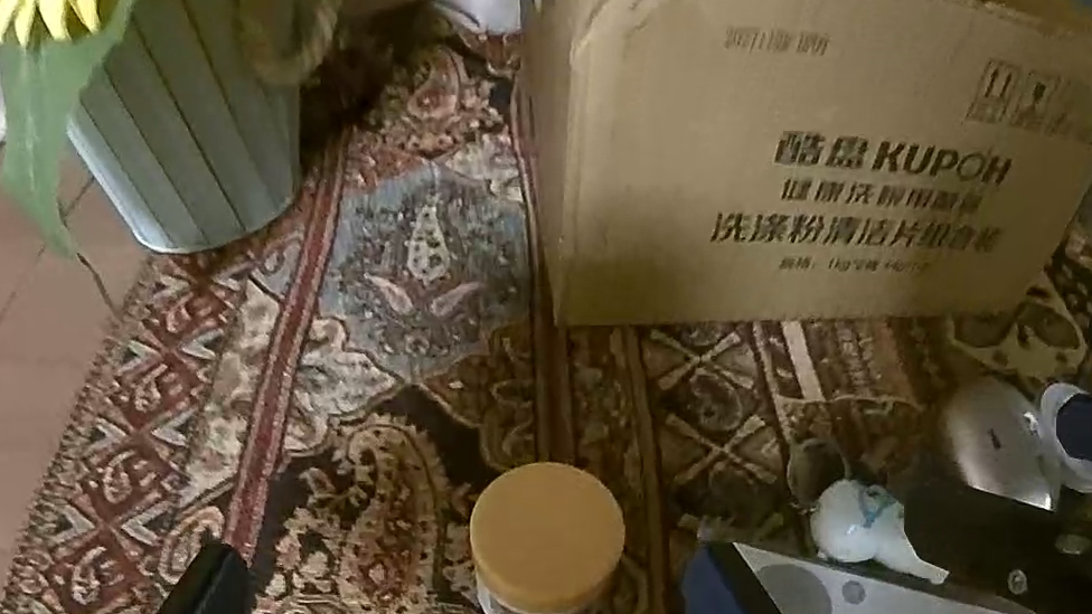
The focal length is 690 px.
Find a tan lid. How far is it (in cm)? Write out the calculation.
Location: (546, 549)
Endpoints: (470, 540), (623, 540)
Size in the image = 623 − 470 = 153 px
Real size ≈ 3.9 cm
Distance from the camera = focal length × real size / size in the image = 690 × 3.9 / 153 = 17.6 cm
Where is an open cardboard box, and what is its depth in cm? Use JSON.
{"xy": [798, 104], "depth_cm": 17.8}
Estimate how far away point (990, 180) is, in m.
0.192
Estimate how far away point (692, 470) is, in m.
0.224
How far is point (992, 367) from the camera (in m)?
0.241
